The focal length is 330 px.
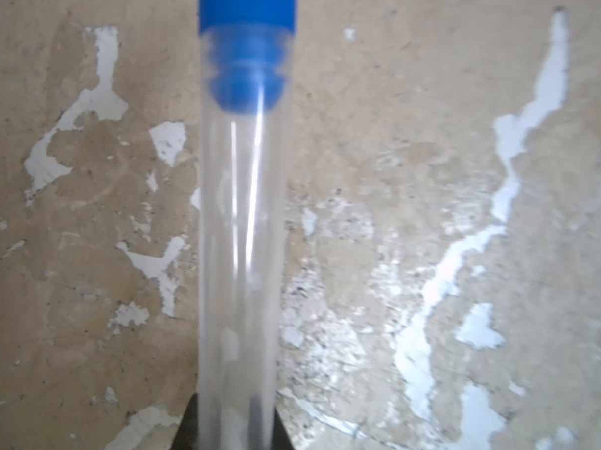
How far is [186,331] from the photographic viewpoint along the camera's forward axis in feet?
0.385

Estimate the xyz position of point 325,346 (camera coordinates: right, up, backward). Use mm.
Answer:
(8, -41, -125)

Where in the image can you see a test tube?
(240,253)

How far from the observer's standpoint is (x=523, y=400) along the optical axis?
13.7 cm

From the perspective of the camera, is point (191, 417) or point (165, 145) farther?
point (165, 145)

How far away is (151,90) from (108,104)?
1.7 centimetres

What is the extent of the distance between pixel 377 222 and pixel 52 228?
0.395 feet

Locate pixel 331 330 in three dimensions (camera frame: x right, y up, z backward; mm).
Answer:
(10, -36, -126)

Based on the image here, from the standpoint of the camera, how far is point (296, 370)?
0.406 feet

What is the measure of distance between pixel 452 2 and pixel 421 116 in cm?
3.9

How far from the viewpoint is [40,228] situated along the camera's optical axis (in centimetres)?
10.8

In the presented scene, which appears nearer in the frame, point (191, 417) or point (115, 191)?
point (191, 417)

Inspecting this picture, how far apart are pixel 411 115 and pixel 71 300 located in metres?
0.140

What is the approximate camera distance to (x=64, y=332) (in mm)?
110

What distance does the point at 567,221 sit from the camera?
0.457 feet

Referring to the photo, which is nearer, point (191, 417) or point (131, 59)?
point (191, 417)

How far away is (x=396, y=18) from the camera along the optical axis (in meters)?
0.130

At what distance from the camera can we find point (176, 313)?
0.117 metres
